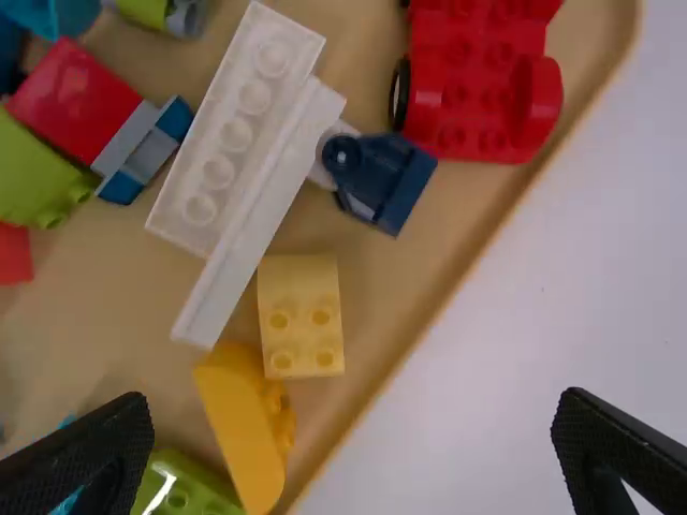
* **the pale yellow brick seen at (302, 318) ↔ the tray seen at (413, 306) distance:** 5 centimetres
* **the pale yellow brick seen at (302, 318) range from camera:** 16 centimetres
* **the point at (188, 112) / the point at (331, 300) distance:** 9 centimetres
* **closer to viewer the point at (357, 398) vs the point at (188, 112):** The point at (188, 112)
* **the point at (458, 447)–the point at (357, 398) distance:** 5 centimetres
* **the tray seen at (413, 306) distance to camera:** 19 centimetres
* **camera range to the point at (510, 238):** 19 centimetres
